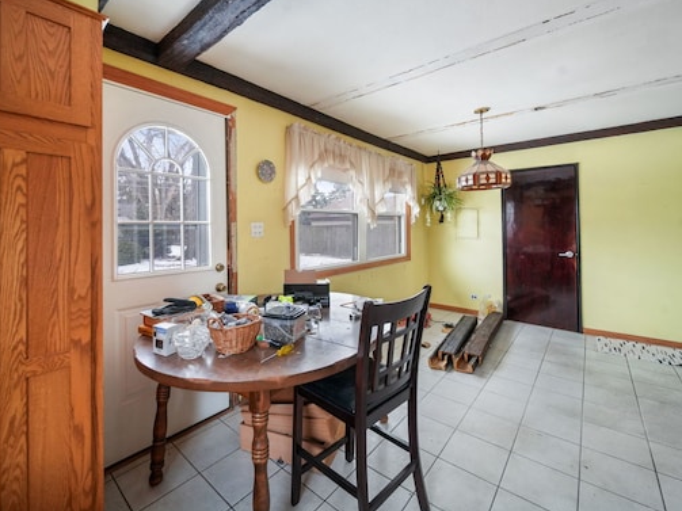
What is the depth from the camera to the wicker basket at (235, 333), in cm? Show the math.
Opposite edges: (207, 328), (260, 328)
True span parallel to the image plane ≈ 21.8 cm
Span in the image = 260 - 207 = 53 px
Focal length ≈ 310 px
Depth = focal length * true span / span in the image = 310 * 21.8 / 53 = 127.5 cm
